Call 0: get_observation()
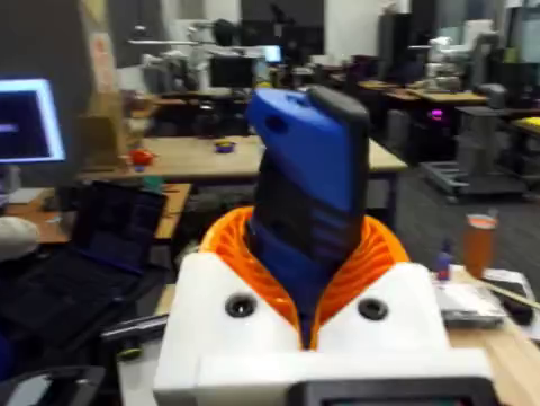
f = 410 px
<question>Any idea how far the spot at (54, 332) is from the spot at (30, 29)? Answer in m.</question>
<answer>1.91 metres</answer>
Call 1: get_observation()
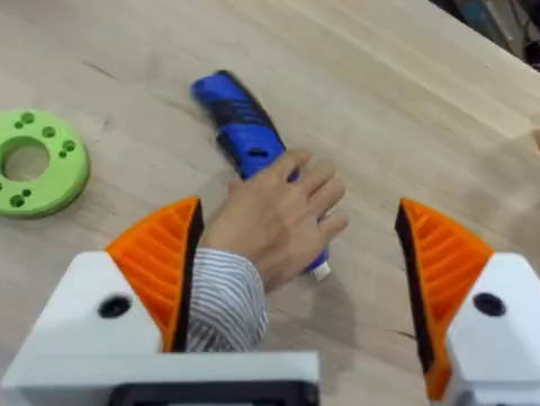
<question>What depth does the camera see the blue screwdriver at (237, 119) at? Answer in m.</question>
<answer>0.32 metres</answer>
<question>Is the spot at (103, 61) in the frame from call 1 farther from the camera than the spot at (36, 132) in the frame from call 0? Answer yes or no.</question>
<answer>no</answer>
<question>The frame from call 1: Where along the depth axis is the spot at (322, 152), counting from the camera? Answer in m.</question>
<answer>0.38 metres</answer>
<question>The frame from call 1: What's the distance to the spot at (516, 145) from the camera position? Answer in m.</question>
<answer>0.45 metres</answer>
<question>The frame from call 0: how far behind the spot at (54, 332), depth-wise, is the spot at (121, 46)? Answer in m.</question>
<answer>4.13 metres</answer>
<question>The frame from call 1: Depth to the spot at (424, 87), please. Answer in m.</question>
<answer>0.39 metres</answer>
